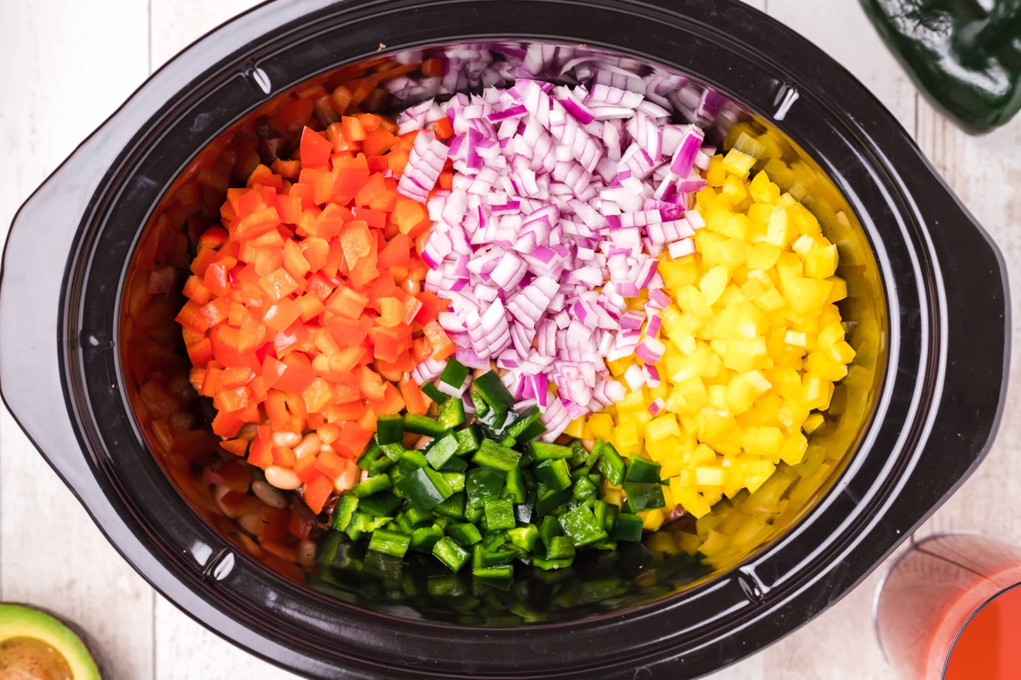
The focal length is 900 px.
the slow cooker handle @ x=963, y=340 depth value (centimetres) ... 33.4
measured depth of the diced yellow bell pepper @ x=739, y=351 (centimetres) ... 36.4
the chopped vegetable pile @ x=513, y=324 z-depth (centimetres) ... 38.5
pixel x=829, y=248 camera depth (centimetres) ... 36.0
